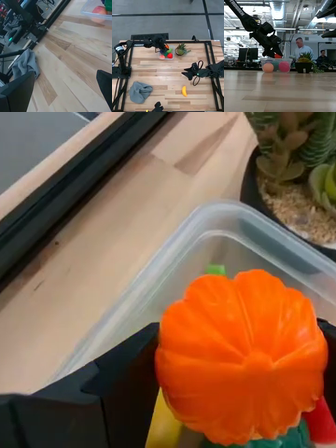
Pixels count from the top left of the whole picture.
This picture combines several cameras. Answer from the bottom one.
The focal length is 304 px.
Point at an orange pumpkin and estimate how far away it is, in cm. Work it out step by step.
Position in the image: (239, 352)
Opposite edges: (156, 367), (327, 347)
Size in the image = √((327 − 156)² + (367 − 347)²) = 172 px
Real size ≈ 4.8 cm
Distance from the camera = focal length × real size / size in the image = 304 × 4.8 / 172 = 8.5 cm
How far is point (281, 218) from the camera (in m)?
0.178
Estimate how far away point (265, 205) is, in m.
0.181
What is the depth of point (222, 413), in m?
0.078
